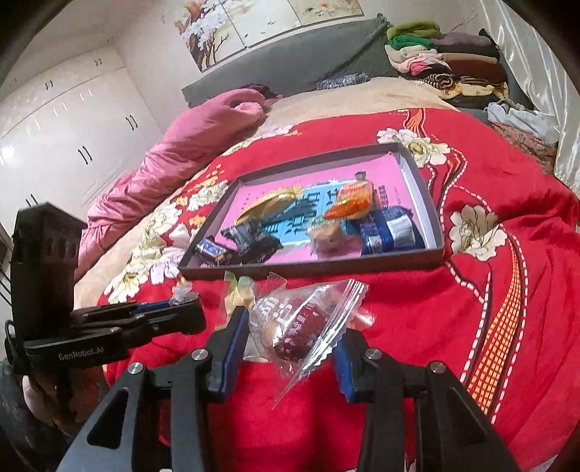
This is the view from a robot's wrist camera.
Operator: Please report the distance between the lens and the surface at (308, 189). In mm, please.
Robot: Roughly 327 mm from the viewpoint.
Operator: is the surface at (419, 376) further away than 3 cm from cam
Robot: yes
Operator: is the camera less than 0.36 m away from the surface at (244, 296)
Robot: yes
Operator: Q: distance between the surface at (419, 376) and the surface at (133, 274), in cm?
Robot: About 46.9 cm.
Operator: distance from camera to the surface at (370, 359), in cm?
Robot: I'd estimate 7.2 cm.
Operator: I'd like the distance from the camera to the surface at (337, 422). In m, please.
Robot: The depth is 0.121 m.
